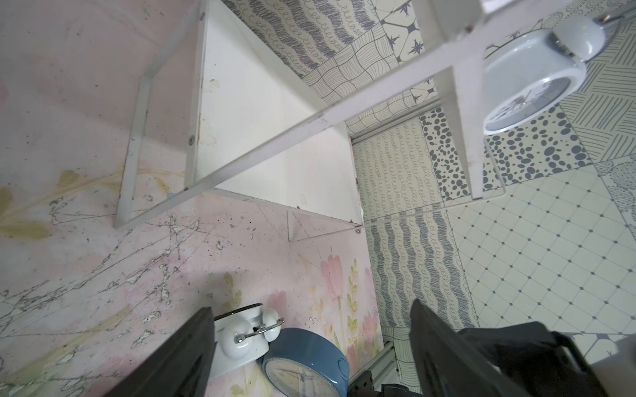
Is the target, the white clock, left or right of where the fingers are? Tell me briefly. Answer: My answer: right.
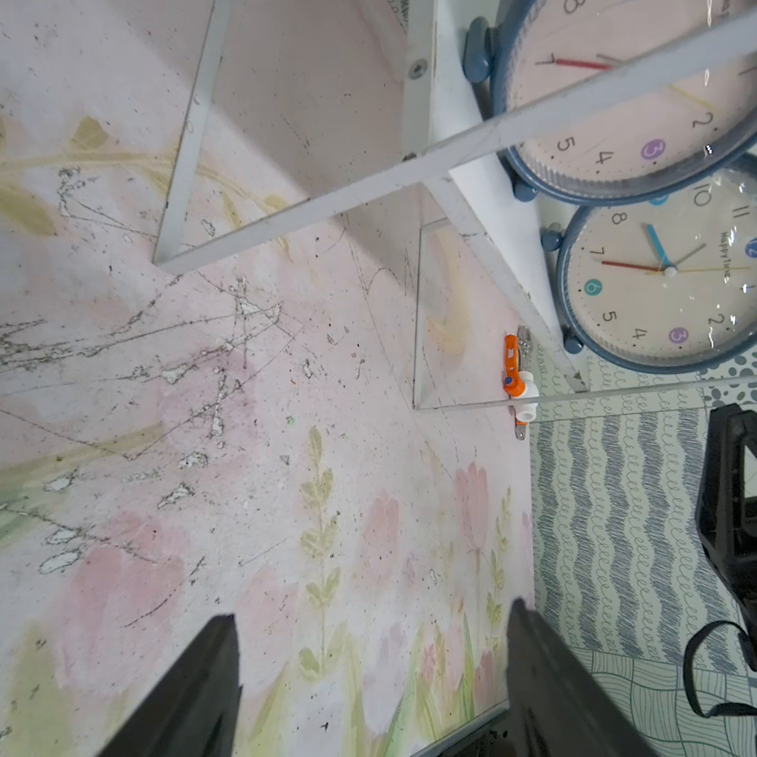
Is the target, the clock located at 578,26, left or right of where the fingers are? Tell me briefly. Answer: My answer: right.
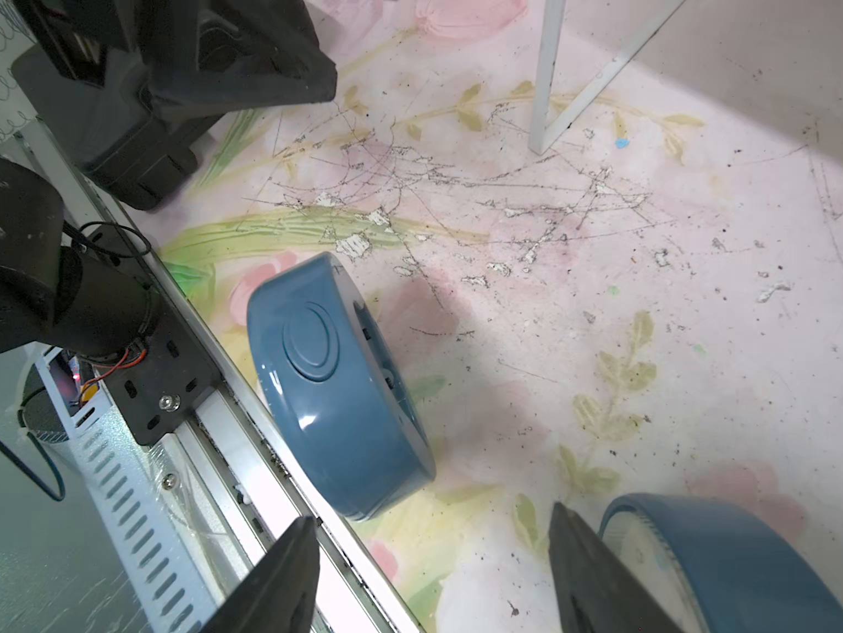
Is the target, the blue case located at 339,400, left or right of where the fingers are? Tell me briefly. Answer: My answer: left.
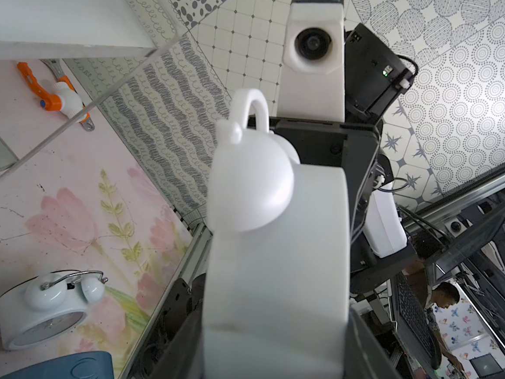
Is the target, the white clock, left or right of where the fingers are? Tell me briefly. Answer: My answer: left.
